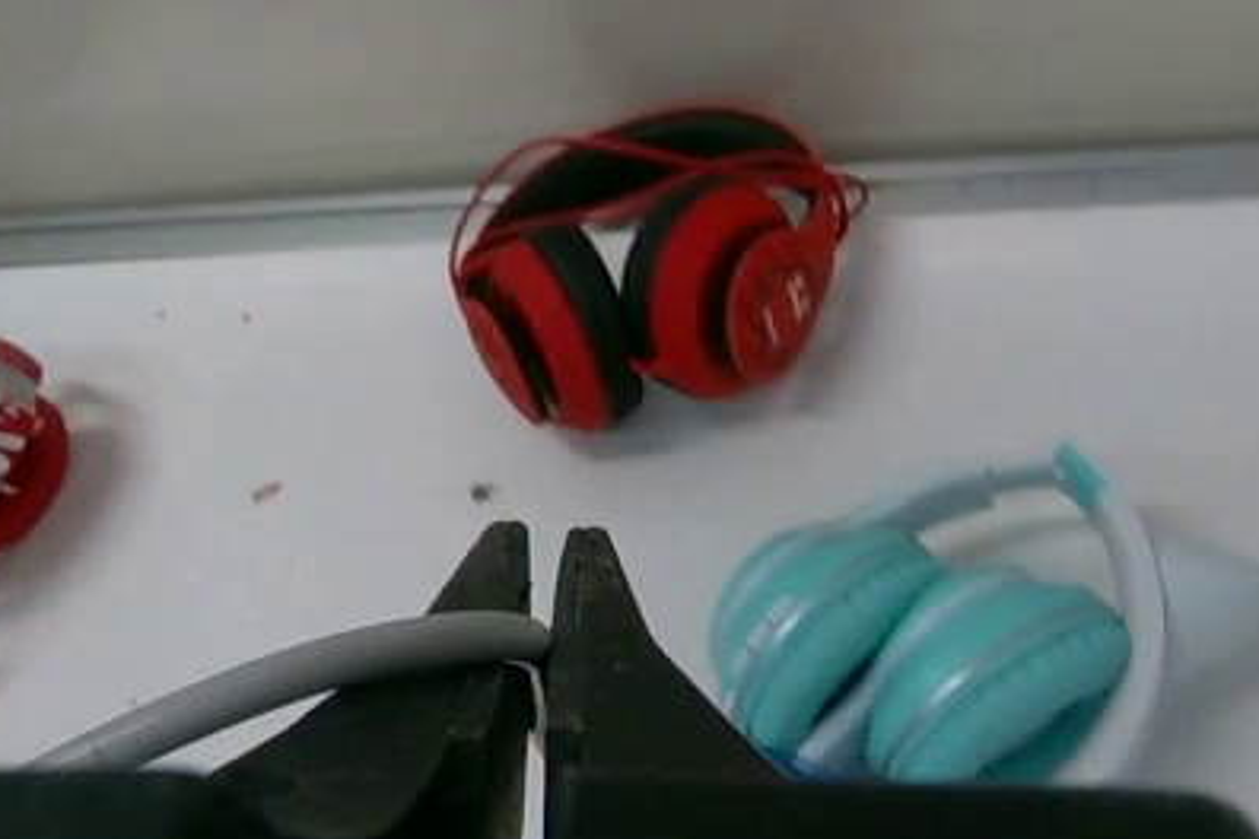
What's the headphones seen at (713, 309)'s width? 17.0 centimeters
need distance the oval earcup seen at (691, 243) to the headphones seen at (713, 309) 2.7 centimeters
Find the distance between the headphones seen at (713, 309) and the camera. 47.6 centimeters
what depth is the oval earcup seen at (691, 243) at 47.4 centimeters
